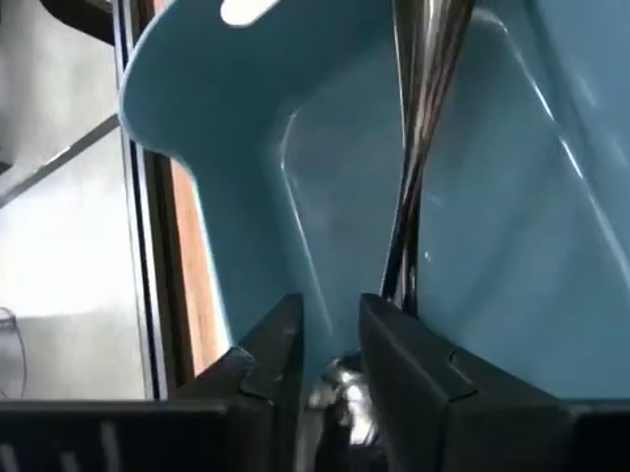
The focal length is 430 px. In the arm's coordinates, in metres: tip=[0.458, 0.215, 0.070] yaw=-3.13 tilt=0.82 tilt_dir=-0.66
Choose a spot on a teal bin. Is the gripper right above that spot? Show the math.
Teal bin: at (566, 236)
Going straight down, the gripper lands at: (431, 306)
Error right in the image ≈ 0.044 m
Error up in the image ≈ 0.021 m
Image right, in the arm's axes = (cos(yaw), sin(yaw)) = (cos(-3.13), sin(-3.13)) = (-1.000, -0.012)
Image up, in the arm's axes = (-sin(yaw), cos(yaw)) = (0.012, -1.000)
Move = error right · image right + error up · image up = 0.044 · (-1.000, -0.012) + 0.021 · (0.012, -1.000) = (-0.044, -0.022) m
Goal = tip + move = (0.458, 0.215) + (-0.044, -0.022) = (0.414, 0.193) m
Distance to move = √((-0.044)² + (-0.022)²) = 0.049 m
Lined up (within 0.02 m)? 0.049 ≥ 0.02, so no
